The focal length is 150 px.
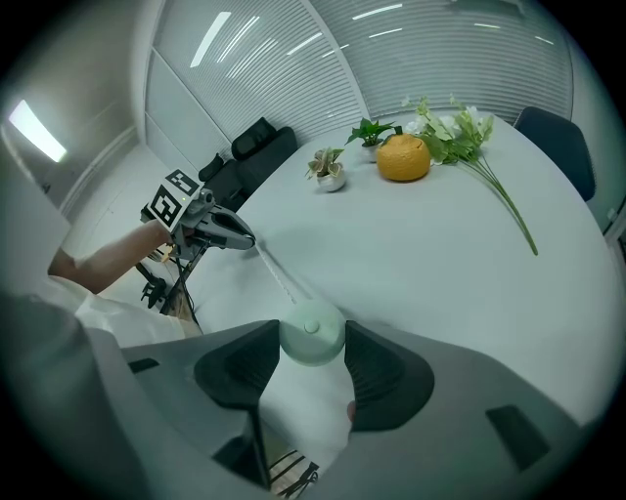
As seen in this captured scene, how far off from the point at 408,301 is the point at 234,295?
11.27 inches

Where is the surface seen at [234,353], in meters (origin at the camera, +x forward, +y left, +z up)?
(0.049, 0.031, -0.042)

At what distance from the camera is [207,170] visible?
1.21 metres

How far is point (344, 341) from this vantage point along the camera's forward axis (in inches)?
3.85

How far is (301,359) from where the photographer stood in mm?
92

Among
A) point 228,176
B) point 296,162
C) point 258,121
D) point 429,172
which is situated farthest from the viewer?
point 228,176

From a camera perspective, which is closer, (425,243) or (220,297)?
(425,243)

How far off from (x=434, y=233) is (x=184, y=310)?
323.4cm

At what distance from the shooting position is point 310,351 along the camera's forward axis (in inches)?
3.64

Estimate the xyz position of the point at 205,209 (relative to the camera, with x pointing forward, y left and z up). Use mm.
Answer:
(238, 196, 76)

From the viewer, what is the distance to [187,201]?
0.18 metres

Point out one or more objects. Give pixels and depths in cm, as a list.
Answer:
- tape measure (311,334): 9.8 cm

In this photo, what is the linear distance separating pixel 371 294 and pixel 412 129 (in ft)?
1.02

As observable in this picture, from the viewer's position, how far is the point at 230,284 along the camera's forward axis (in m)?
0.29

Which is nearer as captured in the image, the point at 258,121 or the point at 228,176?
the point at 258,121

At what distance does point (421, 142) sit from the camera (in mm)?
181

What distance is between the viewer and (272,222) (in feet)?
1.19

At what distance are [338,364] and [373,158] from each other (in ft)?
1.27
